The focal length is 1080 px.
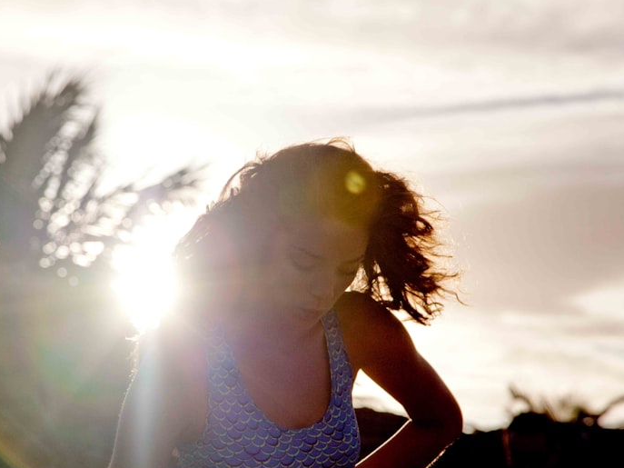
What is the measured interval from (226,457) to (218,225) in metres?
0.57

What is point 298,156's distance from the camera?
8.71 ft

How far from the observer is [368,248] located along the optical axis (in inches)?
109

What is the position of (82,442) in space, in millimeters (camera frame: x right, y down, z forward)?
(-2452, 2222, 11380)

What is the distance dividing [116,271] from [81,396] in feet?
17.3

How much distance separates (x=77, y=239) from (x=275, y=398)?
45.3ft

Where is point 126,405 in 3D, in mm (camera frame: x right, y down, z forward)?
(-390, 362, 2249)

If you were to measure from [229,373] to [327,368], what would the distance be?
0.99ft

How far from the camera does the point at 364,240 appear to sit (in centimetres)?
265

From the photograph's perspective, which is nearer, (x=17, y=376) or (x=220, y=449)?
(x=220, y=449)

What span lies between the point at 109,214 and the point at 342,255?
46.5 ft

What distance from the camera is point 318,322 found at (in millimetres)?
2755

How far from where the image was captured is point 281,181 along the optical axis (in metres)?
2.62

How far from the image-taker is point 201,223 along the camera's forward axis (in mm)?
2711

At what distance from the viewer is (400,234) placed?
9.02 ft

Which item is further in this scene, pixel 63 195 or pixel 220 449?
pixel 63 195

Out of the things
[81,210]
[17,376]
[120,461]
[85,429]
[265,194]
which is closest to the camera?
[120,461]

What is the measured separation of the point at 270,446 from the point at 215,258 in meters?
0.47

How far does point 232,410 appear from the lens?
8.28ft

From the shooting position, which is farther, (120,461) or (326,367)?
(326,367)

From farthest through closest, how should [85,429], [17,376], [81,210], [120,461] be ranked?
[81,210], [85,429], [17,376], [120,461]

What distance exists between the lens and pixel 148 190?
55.0ft

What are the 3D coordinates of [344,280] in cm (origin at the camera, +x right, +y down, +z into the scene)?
(8, 11, 260)
